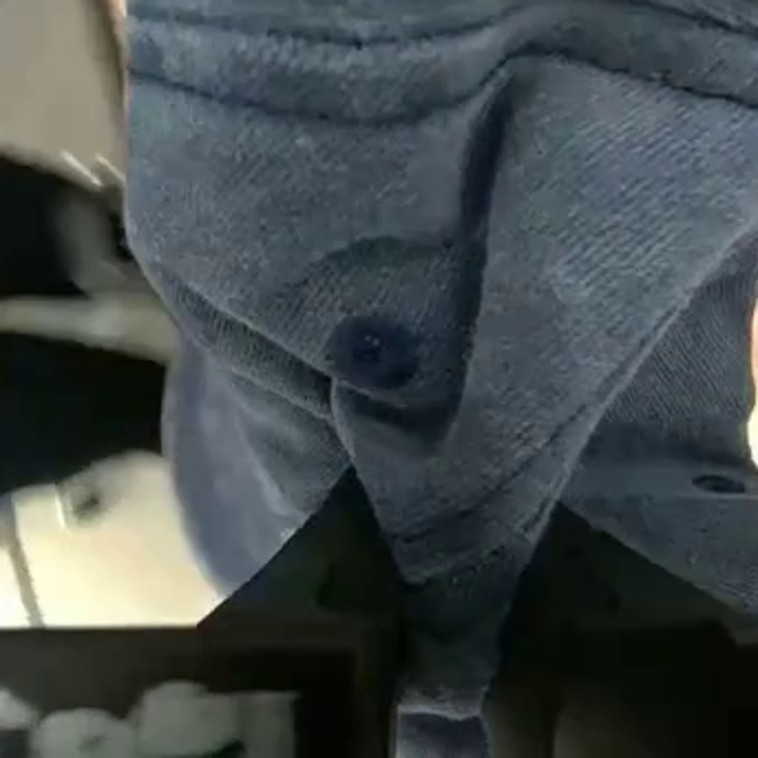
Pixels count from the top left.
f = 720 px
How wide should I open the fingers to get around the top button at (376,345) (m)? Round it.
0.01 metres

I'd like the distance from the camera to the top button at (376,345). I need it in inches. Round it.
3 inches

